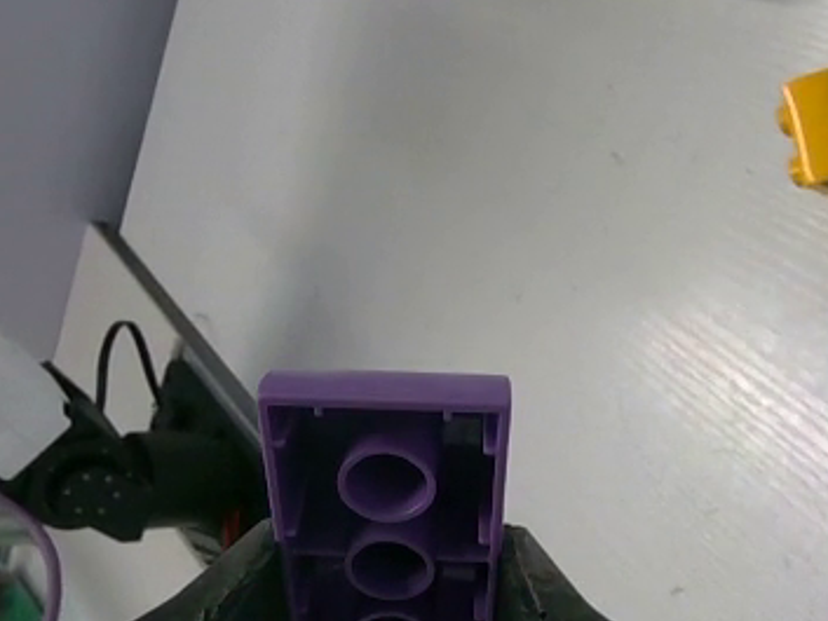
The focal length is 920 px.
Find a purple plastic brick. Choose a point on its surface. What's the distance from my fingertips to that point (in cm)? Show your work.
Where the fingertips would meet: at (392, 543), depth ≈ 14.9 cm
Purple plastic brick: at (385, 458), depth ≈ 12.6 cm
Forward = object depth - fingertip depth = 12.6 - 14.9 = -2.3 cm
Right of the fingertips ≈ 0.0 cm
Down from the fingertips ≈ -1.4 cm
Straight-line distance = sqrt(forward^2 + right^2 + down^2) = sqrt((-2.3)^2 + 0.0^2 + (-1.4)^2) = 2.7 cm
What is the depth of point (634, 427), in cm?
37.4
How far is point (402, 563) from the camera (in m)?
0.133
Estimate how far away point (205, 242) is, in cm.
63.9
